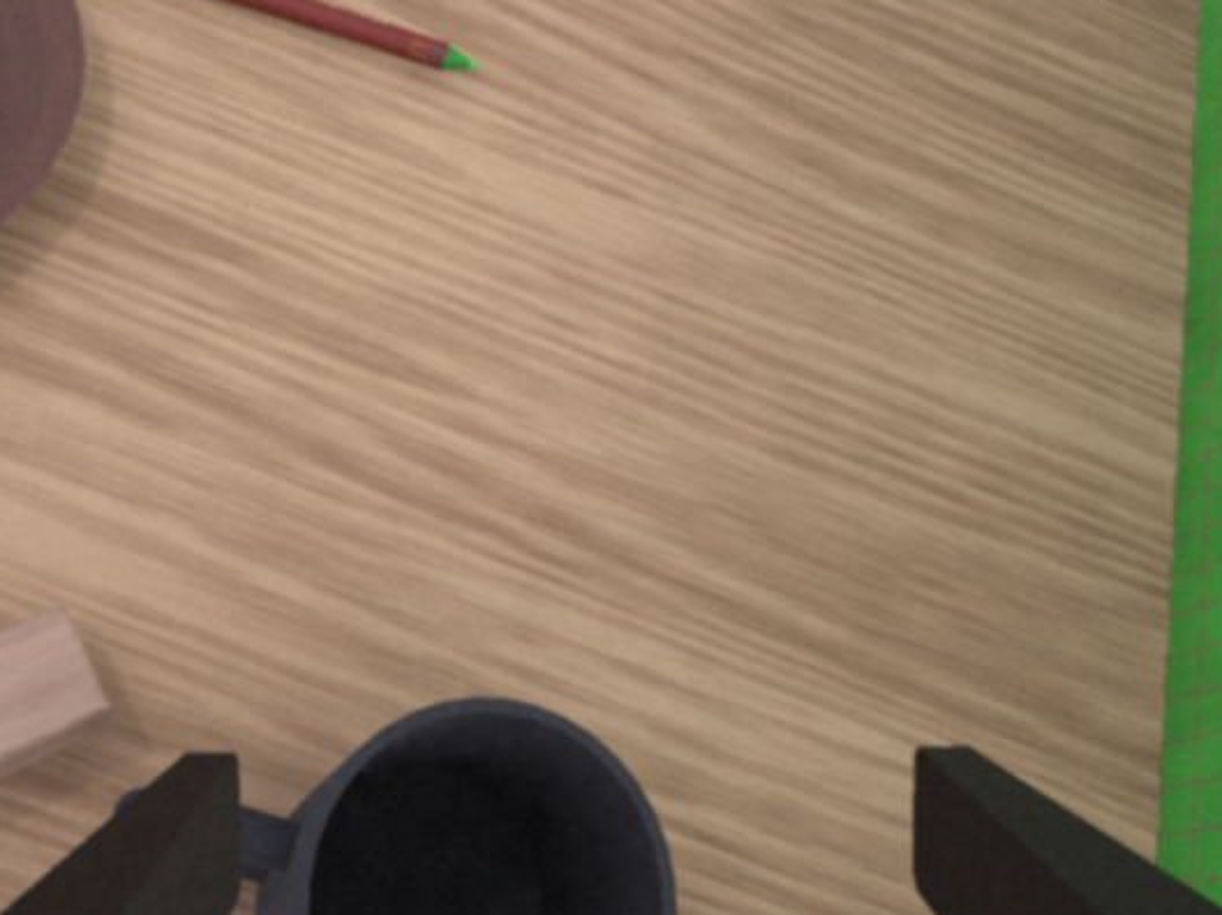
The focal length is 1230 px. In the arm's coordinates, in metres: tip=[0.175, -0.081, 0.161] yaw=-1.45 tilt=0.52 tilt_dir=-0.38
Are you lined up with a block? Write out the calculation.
Block: pixel (8, 698)
Where the gripper would land: (347, 885)
Offset right in the image ≈ -0.083 m
Offset up in the image ≈ 0.038 m
Image right, in the arm's axes = (cos(yaw), sin(yaw)) = (cos(-1.45), sin(-1.45)) = (0.121, -0.993)
Image up, in the arm's axes = (-sin(yaw), cos(yaw)) = (0.993, 0.121)
Move = offset right * image right + offset up * image up = -0.083 * (0.121, -0.993) + 0.038 * (0.993, 0.121) = (0.028, 0.087) m
Target = tip + move = (0.175, -0.081) + (0.028, 0.087) = (0.203, 0.006) m
Distance to move = sqrt(0.028^2 + 0.087^2) = 0.091 m
Lined up (within 0.02 m)? 0.091 >= 0.02, so no
